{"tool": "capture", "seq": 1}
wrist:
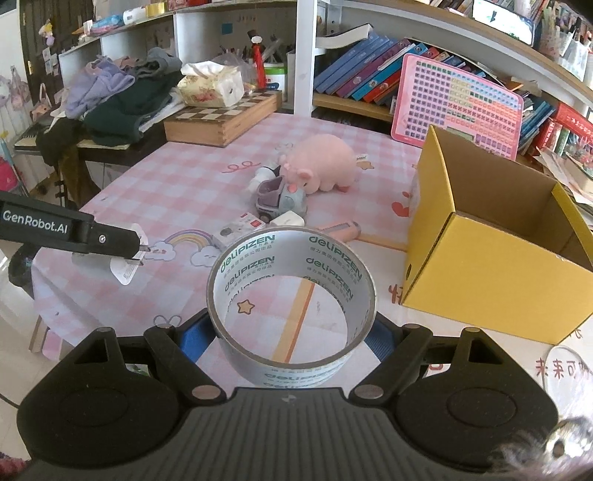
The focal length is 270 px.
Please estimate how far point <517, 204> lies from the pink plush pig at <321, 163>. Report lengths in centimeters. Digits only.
31.9

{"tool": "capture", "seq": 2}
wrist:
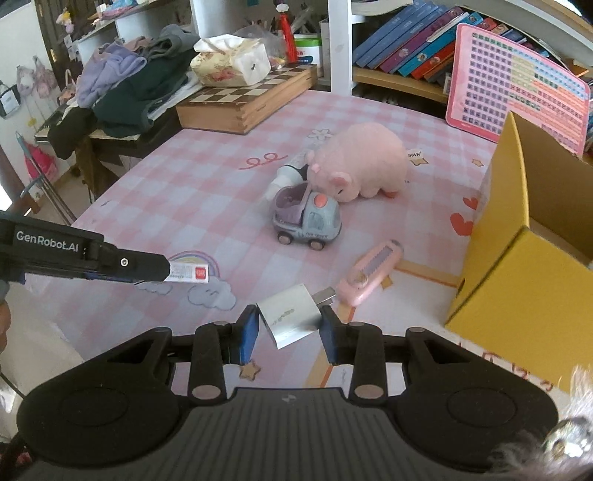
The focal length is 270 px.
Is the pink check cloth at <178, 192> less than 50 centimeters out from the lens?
yes

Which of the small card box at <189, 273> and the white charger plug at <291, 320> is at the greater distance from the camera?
small card box

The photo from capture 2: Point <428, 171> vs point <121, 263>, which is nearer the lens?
point <121, 263>

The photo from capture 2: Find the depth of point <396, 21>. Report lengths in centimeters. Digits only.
39.1

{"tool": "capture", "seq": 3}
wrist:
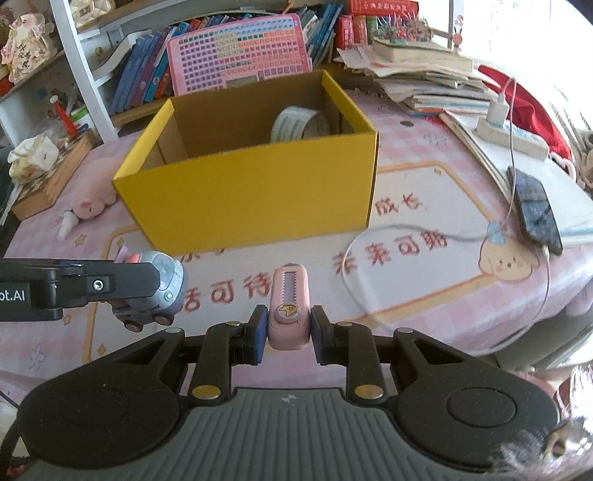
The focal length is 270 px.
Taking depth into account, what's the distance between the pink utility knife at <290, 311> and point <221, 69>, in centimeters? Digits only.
61.6

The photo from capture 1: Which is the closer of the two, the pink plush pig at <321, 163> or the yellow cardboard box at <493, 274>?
yellow cardboard box

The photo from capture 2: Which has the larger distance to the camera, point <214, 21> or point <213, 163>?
point <214, 21>

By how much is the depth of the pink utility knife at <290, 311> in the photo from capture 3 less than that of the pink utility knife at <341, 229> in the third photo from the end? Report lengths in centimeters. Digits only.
18.7

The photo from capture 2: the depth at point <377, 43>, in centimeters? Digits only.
44.9

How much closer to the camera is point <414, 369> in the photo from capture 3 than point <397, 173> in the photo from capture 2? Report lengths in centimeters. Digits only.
19.8

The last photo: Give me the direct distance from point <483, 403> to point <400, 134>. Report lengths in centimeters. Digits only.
47.9

